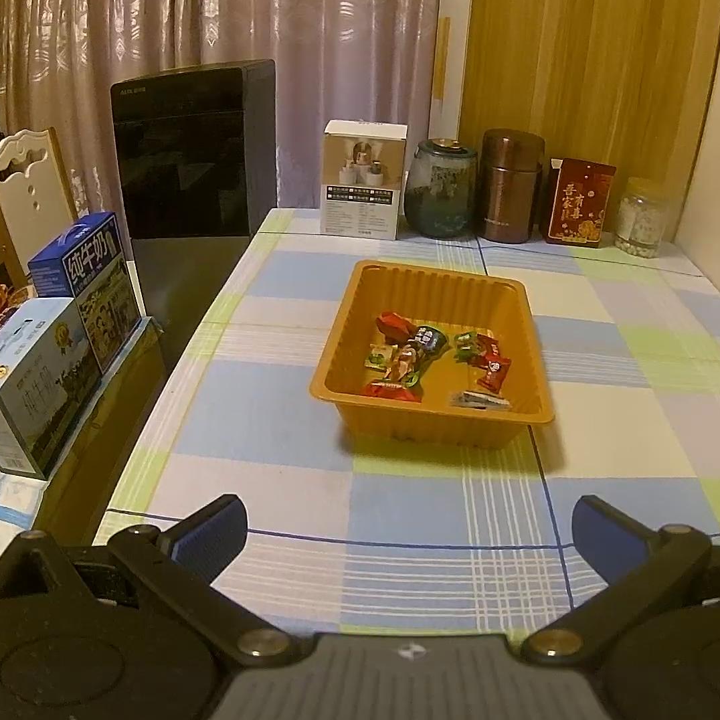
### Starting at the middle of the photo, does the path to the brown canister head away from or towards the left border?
away from

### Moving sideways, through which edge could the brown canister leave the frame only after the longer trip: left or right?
left

